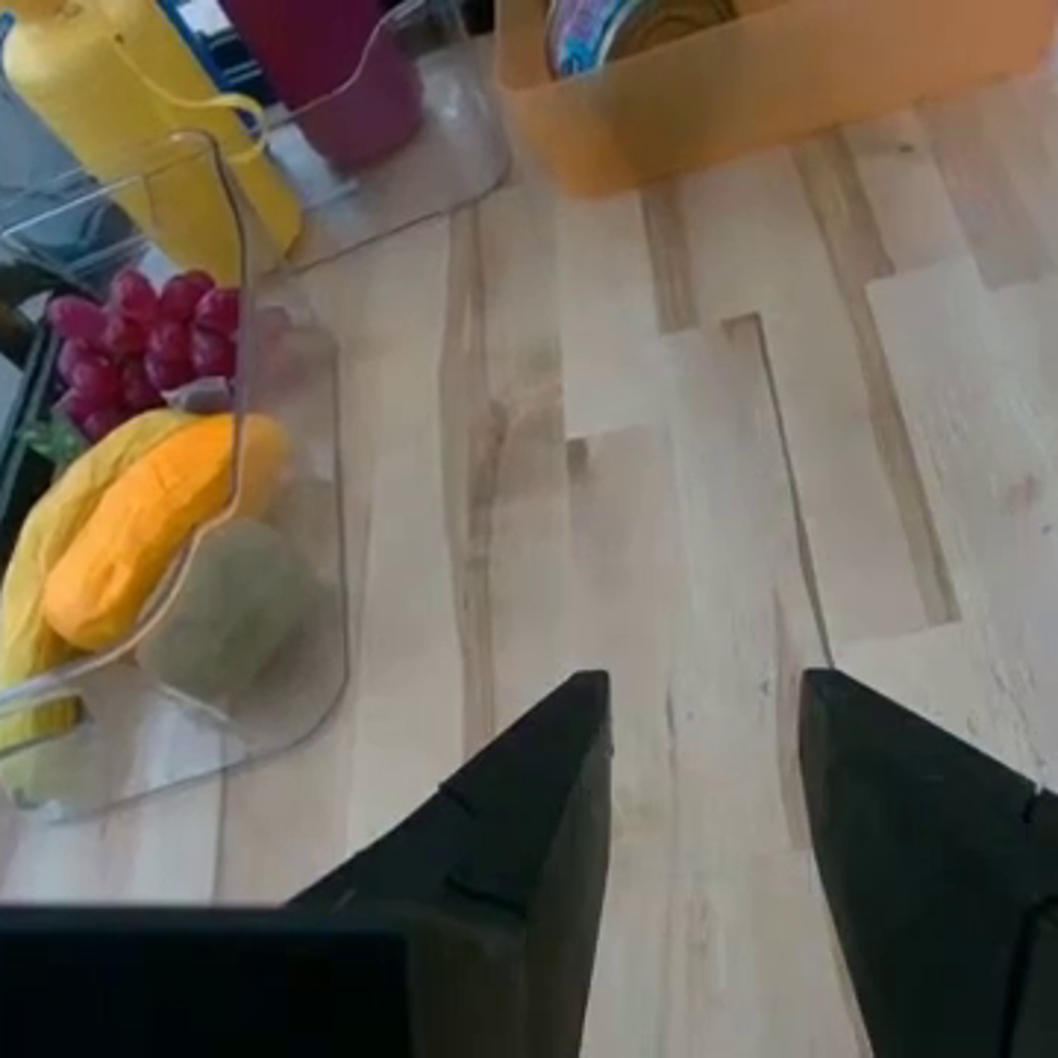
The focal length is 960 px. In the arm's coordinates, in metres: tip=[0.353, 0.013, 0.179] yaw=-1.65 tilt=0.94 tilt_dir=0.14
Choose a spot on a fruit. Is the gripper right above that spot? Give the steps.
Fruit: pixel (218, 310)
Spot straight below the gripper: (858, 953)
Gap right in the picture ≈ -0.247 m
Gap up in the picture ≈ 0.273 m
Picture right, in the arm's axes = (cos(yaw), sin(yaw)) = (cos(-1.65), sin(-1.65)) = (-0.079, -0.997)
Picture up, in the arm's axes = (-sin(yaw), cos(yaw)) = (0.997, -0.079)
Move = gap right × picture right + gap up × picture up = -0.247 × (-0.079, -0.997) + 0.273 × (0.997, -0.079) = (0.292, 0.225) m
New position = tip + move = (0.353, 0.013) + (0.292, 0.225) = (0.645, 0.238) m
Length of the move = √(0.292² + 0.225²) = 0.369 m
Lined up (within 0.02 m)? 0.369 ≥ 0.02, so no
